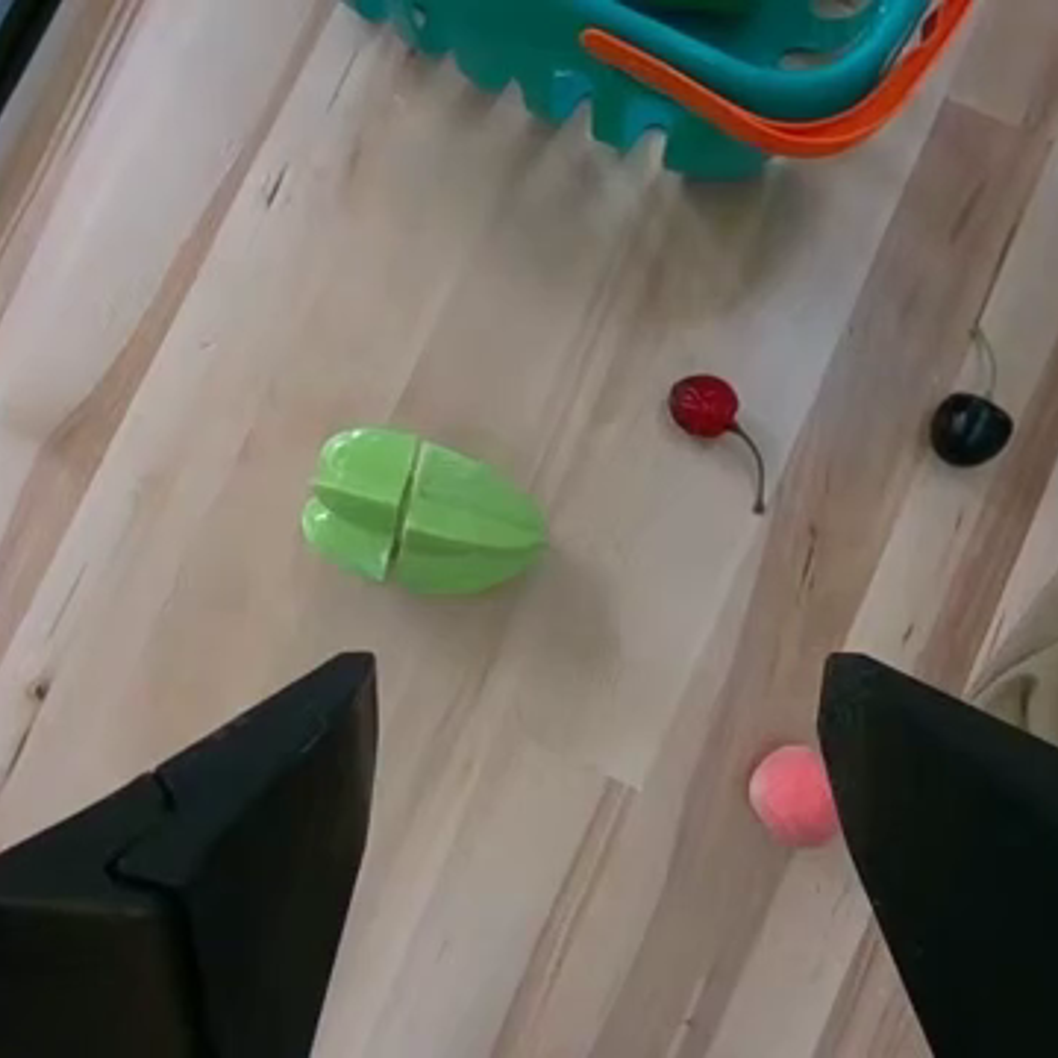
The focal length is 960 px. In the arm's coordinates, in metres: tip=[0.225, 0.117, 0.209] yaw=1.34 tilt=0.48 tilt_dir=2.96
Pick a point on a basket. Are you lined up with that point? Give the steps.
Basket: at (762, 74)
Going straight down, the gripper lands at: (581, 677)
Error right in the image ≈ 0.052 m
Error up in the image ≈ 0.169 m
Image right, in the arm's axes = (cos(yaw), sin(yaw)) = (cos(1.34), sin(1.34)) = (0.229, 0.973)
Image up, in the arm's axes = (-sin(yaw), cos(yaw)) = (-0.973, 0.229)
Move = error right × image right + error up × image up = 0.052 × (0.229, 0.973) + 0.169 × (-0.973, 0.229) = (-0.153, 0.089) m
New position = tip + move = (0.225, 0.117) + (-0.153, 0.089) = (0.072, 0.206) m
Length of the move = √((-0.153)² + 0.089²) = 0.177 m
Lined up (within 0.02 m)? 0.177 ≥ 0.02, so no
